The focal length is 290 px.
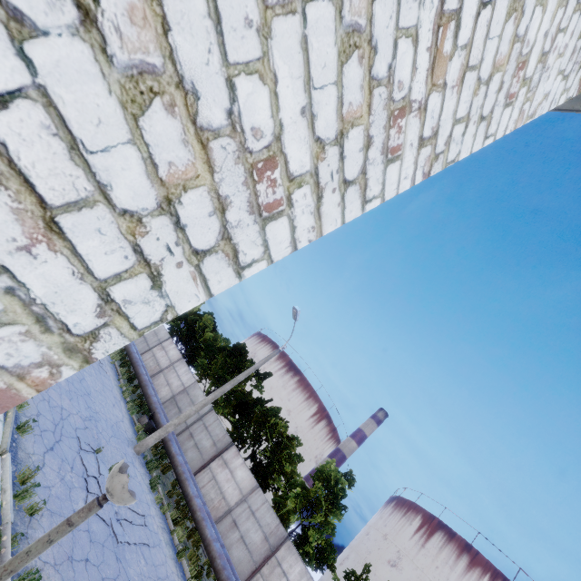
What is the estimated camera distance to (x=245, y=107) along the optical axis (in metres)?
1.55

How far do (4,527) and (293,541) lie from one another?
16.7 meters

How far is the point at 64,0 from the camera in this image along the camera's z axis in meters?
1.02

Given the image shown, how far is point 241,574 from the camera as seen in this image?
13711 millimetres

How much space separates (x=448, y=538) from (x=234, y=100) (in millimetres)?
87063

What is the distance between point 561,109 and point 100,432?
16.1 m

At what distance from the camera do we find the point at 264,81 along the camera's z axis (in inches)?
61.1

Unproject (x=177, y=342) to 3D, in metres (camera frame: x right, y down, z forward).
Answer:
(-12.37, 5.71, 31.80)

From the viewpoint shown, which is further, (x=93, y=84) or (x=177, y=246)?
(x=177, y=246)

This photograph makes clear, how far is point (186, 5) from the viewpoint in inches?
47.9

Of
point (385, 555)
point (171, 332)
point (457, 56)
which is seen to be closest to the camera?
point (457, 56)

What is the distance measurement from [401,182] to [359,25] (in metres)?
1.31

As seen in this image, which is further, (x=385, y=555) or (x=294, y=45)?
(x=385, y=555)

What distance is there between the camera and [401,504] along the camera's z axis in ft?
246

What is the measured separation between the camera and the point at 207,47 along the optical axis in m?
1.33

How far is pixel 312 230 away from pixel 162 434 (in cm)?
1542

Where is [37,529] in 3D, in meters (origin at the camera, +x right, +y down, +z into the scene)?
(-5.18, 4.90, 5.95)

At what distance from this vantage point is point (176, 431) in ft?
63.0

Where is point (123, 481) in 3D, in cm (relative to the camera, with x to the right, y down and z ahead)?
(-121, 138, 210)

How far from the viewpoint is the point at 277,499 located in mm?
16484

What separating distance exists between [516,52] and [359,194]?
7.57 ft

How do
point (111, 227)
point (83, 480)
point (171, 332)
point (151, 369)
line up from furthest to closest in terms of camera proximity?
1. point (171, 332)
2. point (151, 369)
3. point (83, 480)
4. point (111, 227)
